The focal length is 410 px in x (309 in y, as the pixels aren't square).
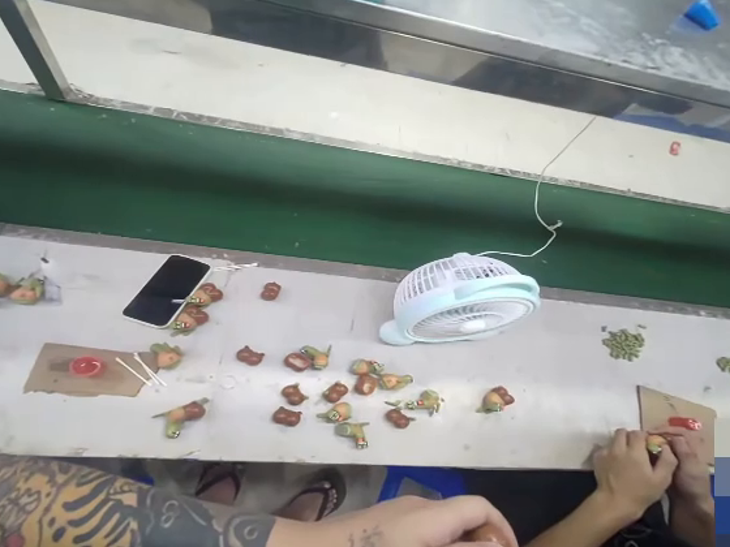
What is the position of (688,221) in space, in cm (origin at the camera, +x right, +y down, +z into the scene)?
(89.8, -18.3, 119.6)

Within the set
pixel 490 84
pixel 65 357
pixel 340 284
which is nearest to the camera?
pixel 490 84

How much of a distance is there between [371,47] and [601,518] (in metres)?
0.83

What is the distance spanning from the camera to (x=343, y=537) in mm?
222

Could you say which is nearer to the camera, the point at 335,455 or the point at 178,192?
the point at 335,455

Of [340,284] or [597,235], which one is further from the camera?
[597,235]

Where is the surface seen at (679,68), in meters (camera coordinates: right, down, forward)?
(0.285, -0.244, 0.402)

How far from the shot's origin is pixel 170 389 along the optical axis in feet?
1.89

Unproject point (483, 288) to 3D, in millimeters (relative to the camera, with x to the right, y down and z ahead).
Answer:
(155, 30, 547)

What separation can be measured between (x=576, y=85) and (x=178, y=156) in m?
0.71

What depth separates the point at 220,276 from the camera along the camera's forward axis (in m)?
0.69

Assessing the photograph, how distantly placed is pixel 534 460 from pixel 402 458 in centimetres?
23.2

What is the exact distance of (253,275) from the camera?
0.70 meters

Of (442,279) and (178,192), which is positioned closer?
(442,279)

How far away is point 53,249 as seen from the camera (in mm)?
644

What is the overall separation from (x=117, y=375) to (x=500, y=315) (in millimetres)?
575

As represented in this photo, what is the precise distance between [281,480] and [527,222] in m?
1.17

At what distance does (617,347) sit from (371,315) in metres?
0.52

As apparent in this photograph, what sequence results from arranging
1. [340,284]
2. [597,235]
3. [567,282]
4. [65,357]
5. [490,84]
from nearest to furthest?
[490,84] → [65,357] → [340,284] → [567,282] → [597,235]

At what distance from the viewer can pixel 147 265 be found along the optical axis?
0.66 m

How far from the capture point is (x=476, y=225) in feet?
3.02

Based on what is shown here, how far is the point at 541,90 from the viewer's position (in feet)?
1.32

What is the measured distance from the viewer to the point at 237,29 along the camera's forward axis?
342 mm
